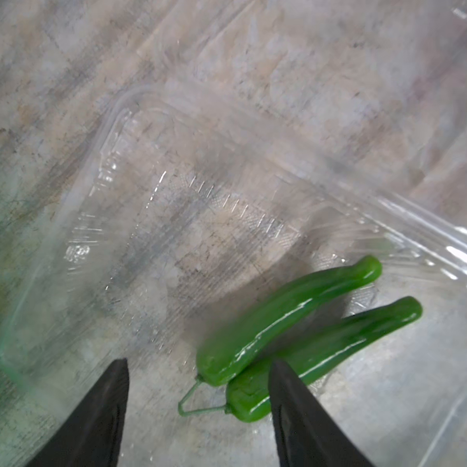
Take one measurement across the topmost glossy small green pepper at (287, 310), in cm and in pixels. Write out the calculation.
Actual size ≈ 10.9 cm
Opposite edges: (198, 373), (367, 255)
Apparent size = √((367 - 198)² + (373 - 255)²) = 206 px
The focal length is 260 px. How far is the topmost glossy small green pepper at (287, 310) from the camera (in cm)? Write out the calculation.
Depth = focal length × actual size / apparent size = 260 × 10.9 / 206 = 13.8 cm
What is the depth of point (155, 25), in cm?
15.9
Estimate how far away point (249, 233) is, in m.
0.154
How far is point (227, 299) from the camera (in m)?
0.155
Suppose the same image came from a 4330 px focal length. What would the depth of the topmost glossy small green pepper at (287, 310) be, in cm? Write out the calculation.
Depth = focal length × actual size / apparent size = 4330 × 10.9 / 206 = 229.1 cm
